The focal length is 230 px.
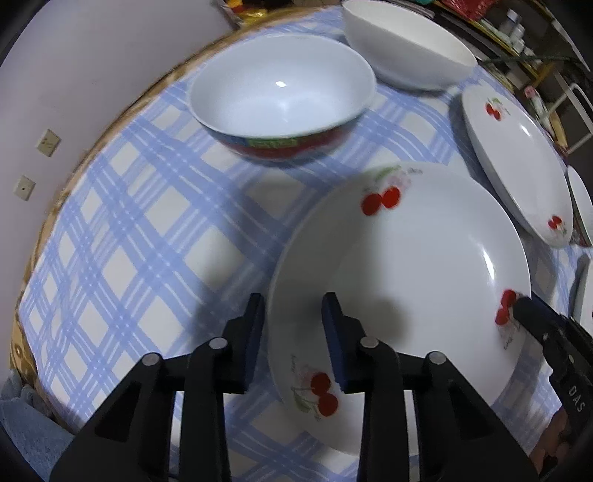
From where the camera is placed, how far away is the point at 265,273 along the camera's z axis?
0.139m

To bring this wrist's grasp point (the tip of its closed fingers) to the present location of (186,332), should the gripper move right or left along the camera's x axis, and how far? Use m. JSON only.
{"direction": "left", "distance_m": 0.069}

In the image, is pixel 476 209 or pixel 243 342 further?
pixel 476 209

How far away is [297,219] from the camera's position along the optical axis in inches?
5.71

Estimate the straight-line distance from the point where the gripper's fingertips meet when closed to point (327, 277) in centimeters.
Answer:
2.5

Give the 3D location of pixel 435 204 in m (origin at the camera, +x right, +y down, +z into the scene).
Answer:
(0.101, -0.026, 0.138)

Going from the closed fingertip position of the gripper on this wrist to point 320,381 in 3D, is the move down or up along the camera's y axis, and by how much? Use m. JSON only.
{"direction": "down", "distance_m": 0.047}

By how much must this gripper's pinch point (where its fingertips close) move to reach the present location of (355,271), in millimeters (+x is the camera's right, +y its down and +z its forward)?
(39, -16, 8)

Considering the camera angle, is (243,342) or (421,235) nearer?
(243,342)

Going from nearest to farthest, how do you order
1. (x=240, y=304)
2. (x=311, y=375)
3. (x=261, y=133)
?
(x=311, y=375) → (x=240, y=304) → (x=261, y=133)

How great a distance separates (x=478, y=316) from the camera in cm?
12.8

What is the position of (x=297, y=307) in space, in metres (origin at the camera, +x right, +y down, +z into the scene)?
(0.002, 0.036, 0.122)

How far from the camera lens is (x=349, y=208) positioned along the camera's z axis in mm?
134

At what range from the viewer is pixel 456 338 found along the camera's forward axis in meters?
0.127

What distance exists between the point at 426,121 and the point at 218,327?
0.769 feet

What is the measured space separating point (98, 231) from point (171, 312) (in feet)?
0.379

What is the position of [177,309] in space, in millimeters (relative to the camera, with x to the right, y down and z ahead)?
(-76, 45, 133)

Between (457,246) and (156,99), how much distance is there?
318 mm

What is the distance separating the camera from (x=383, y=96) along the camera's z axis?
16.5 centimetres

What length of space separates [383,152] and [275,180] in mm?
83

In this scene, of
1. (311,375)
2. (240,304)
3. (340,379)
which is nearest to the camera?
(340,379)

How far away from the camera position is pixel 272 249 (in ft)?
0.466

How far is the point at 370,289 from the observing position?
136mm

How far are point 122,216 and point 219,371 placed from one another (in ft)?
0.529

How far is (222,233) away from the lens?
5.69 inches

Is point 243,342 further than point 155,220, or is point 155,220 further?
point 155,220

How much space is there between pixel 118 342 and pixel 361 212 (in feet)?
0.672
